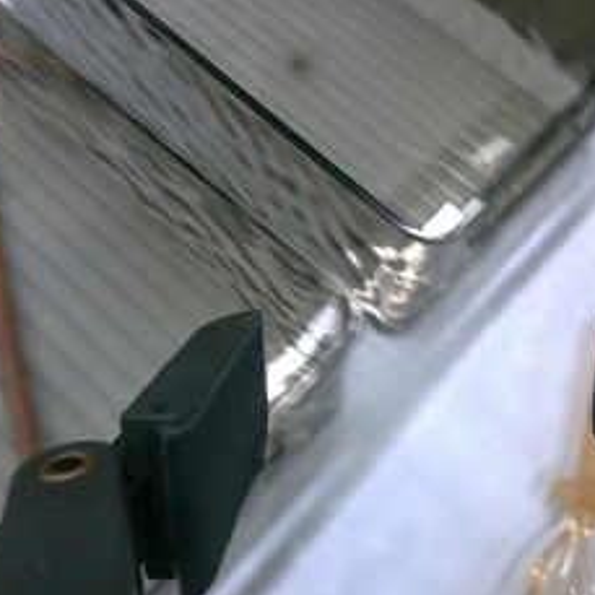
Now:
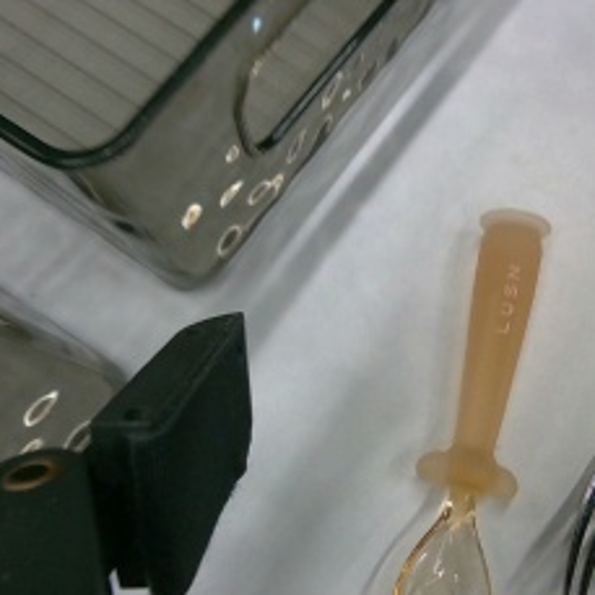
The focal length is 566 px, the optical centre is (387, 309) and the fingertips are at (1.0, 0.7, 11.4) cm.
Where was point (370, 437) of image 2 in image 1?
[514, 464]
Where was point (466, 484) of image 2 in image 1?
[587, 506]
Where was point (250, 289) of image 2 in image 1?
[432, 341]
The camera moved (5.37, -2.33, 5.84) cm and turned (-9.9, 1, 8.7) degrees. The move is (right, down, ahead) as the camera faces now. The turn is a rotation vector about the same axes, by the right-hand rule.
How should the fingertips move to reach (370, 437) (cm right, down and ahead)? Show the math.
Match in image 1: (514, 464)
Lens distortion: small
Corrected for the turn = (514, 464) rotated by (9.9, -1, -8.7) degrees = (514, 343)
Parallax in x = 514 - 370 = 144 px
Pixels from centre = 514 - 387 = 127 px
Depth = (focal length · move right - pixels from centre · move ahead) / parallax = (566 · 5.37 - 127 · 5.84) / 144 = (3039.42 - 741.68) / 144 = 2297.74 / 144 = 16.0 cm
Right of the camera = (x - centre x) · depth / focal length = (370 - 387) · 16.0 / 566 = -0.5 cm
Down from the camera = (y - centre y) · depth / focal length = (437 - 309) · 16.0 / 566 = 3.6 cm
Offset = (right, down, depth) - fingertips = (-0.5, 3.6, 16.0) - (1.0, 0.7, 11.4) = (-1.5, 2.9, 4.6) cm
Would the fingertips close on that exact spot? no
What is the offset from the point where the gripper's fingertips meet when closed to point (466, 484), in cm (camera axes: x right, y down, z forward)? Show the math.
Match in image 1: (587, 506)
Lens distortion: small
Corrected for the turn = (587, 506) rotated by (9.9, -1, -8.7) degrees = (588, 371)
Parallax in x = 588 - 466 = 122 px
Pixels from centre = 588 - 387 = 201 px
Depth = (focal length · move right - pixels from centre · move ahead) / parallax = (566 · 5.37 - 201 · 5.84) / 122 = (3039.42 - 1173.84) / 122 = 1865.58 / 122 = 15.3 cm
Right of the camera = (x - centre x) · depth / focal length = (466 - 387) · 15.3 / 566 = 2.1 cm
Down from the camera = (y - centre y) · depth / focal length = (484 - 309) · 15.3 / 566 = 4.7 cm
Offset = (right, down, depth) - fingertips = (2.1, 4.7, 15.3) - (1.0, 0.7, 11.4) = (1.1, 4.0, 3.9) cm
Would the fingertips close on that exact spot? no
